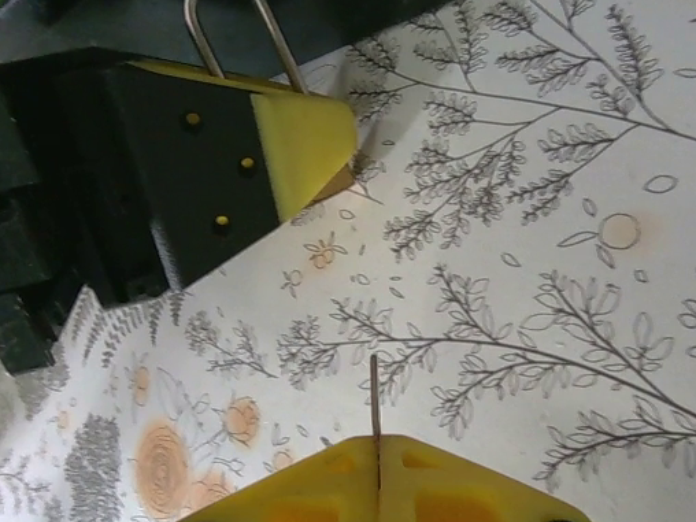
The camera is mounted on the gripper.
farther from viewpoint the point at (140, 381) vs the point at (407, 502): The point at (140, 381)
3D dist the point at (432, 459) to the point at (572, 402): 6.2 cm
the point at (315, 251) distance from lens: 18.9 cm
